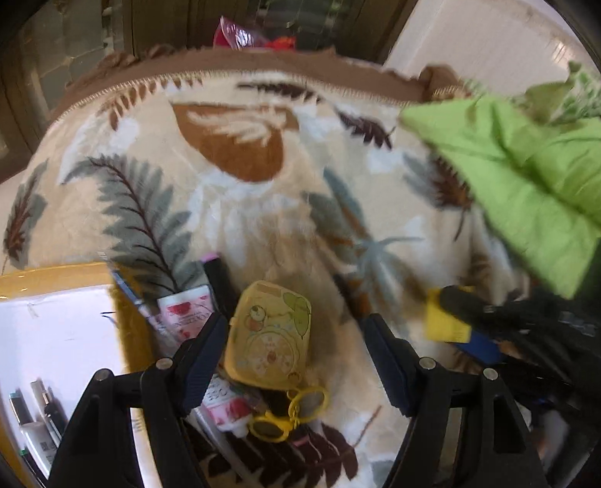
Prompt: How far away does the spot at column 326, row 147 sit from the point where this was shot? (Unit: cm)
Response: 21.6 centimetres

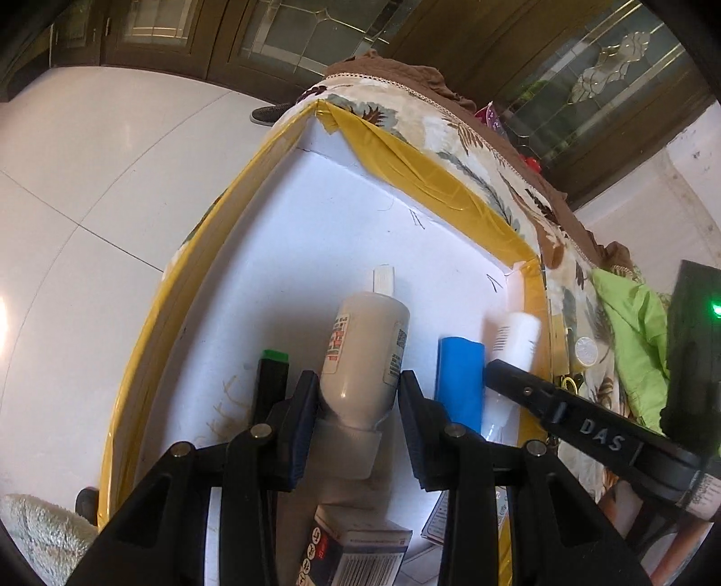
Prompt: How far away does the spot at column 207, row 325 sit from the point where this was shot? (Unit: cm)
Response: 11.5 centimetres

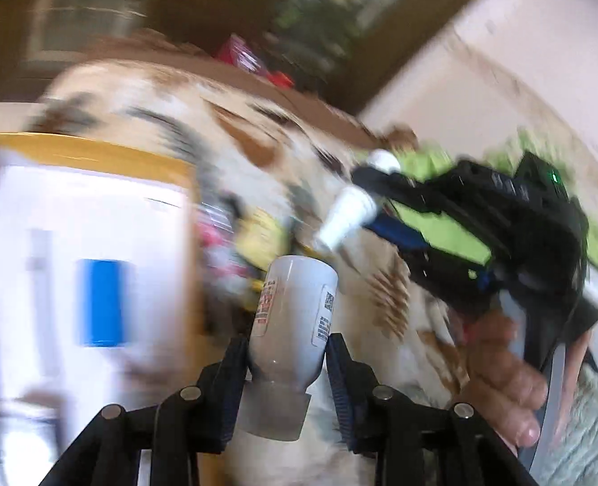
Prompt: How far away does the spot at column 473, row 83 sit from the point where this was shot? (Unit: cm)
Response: 78.1 centimetres

